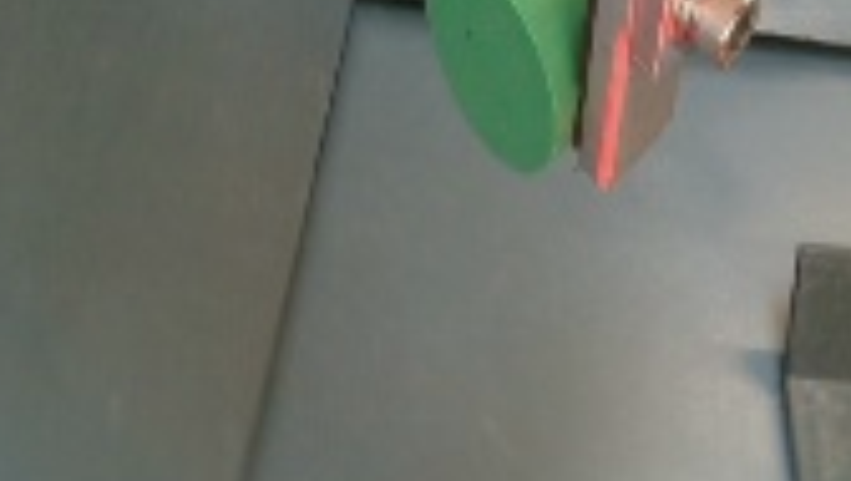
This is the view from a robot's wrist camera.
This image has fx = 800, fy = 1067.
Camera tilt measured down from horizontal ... 54 degrees
